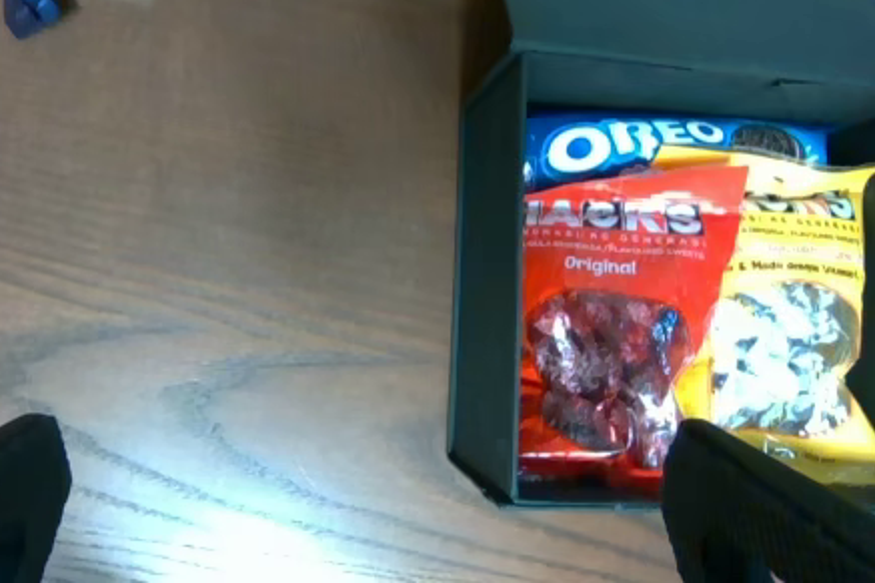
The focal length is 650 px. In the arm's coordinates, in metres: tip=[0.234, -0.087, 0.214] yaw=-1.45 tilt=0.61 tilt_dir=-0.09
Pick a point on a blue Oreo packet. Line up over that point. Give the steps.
Blue Oreo packet: pixel (587, 145)
Spot straight below the gripper: (287, 355)
Error right in the image ≈ 0.134 m
Error up in the image ≈ 0.100 m
Image right, in the arm's axes = (cos(yaw), sin(yaw)) = (cos(-1.45), sin(-1.45)) = (0.121, -0.993)
Image up, in the arm's axes = (-sin(yaw), cos(yaw)) = (0.993, 0.121)
Move = error right * image right + error up * image up = 0.134 * (0.121, -0.993) + 0.100 * (0.993, 0.121) = (0.116, -0.121) m
New position = tip + move = (0.234, -0.087) + (0.116, -0.121) = (0.350, -0.208) m
Distance to move = sqrt(0.116^2 + (-0.121)^2) = 0.168 m
Lined up already (within 0.02 m)? 0.168 >= 0.02, so no
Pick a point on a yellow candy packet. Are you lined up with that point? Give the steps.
Yellow candy packet: pixel (761, 383)
Spot straight below the gripper: (287, 355)
Error right in the image ≈ 0.213 m
Error up in the image ≈ -0.009 m
Image right, in the arm's axes = (cos(yaw), sin(yaw)) = (cos(-1.45), sin(-1.45)) = (0.121, -0.993)
Image up, in the arm's axes = (-sin(yaw), cos(yaw)) = (0.993, 0.121)
Move = error right * image right + error up * image up = 0.213 * (0.121, -0.993) + (-0.009) * (0.993, 0.121) = (0.017, -0.213) m
New position = tip + move = (0.234, -0.087) + (0.017, -0.213) = (0.251, -0.300) m
Distance to move = sqrt(0.017^2 + (-0.213)^2) = 0.214 m
Lined up (within 0.02 m)? 0.214 >= 0.02, so no
